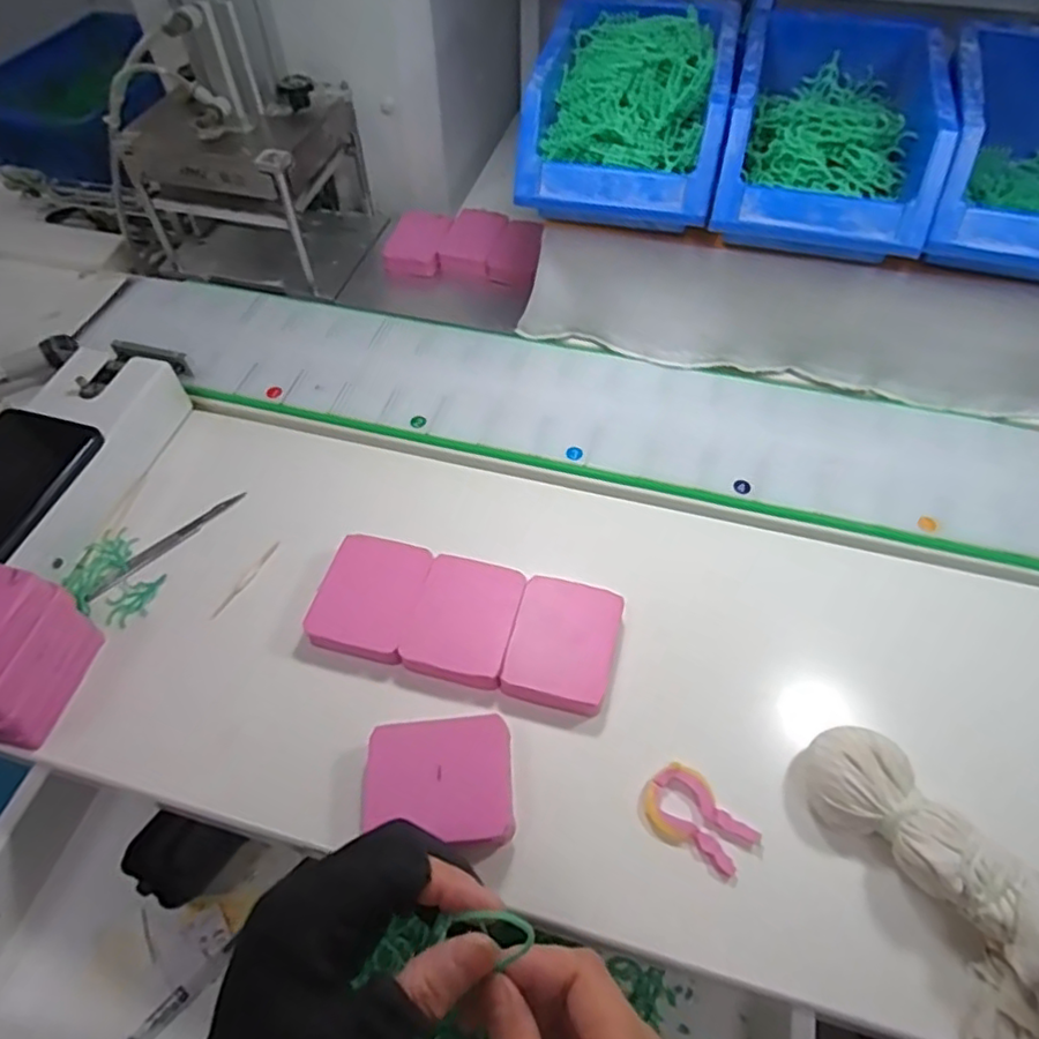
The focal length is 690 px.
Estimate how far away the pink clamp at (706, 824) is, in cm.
34.2
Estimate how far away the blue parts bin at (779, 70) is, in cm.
44.4
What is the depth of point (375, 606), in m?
0.397
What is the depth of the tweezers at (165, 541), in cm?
44.5
